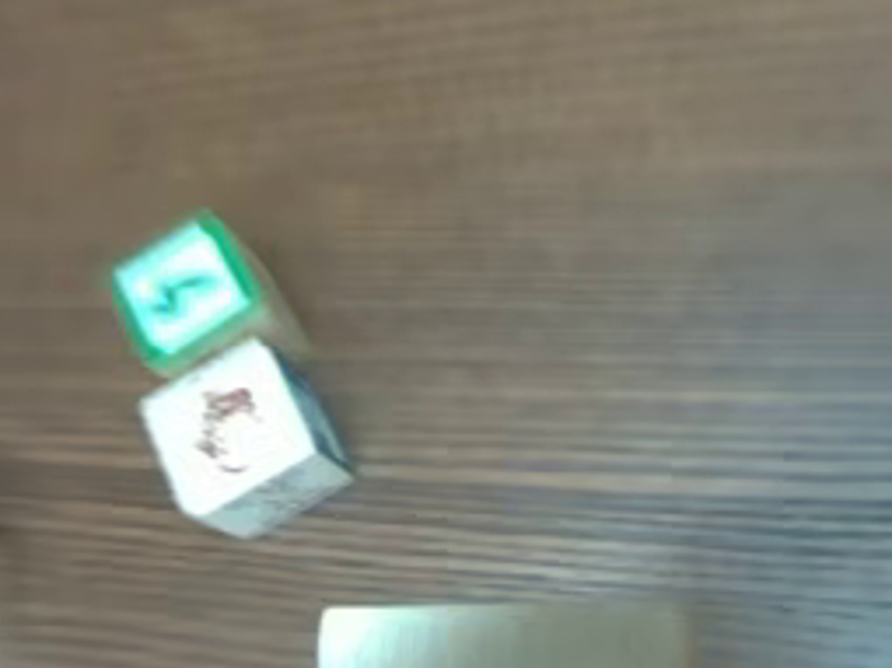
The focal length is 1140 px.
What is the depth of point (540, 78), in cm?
30.4
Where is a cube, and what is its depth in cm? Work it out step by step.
Location: (236, 417)
Opposite edges: (201, 369), (286, 518)
Size in the image = sqrt((286 - 201)^2 + (518 - 369)^2) = 172 px
Physical size: about 3.9 cm
Distance from the camera = focal length * physical size / size in the image = 1140 * 3.9 / 172 = 25.8 cm
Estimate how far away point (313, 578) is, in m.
0.27
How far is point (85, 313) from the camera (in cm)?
30.4
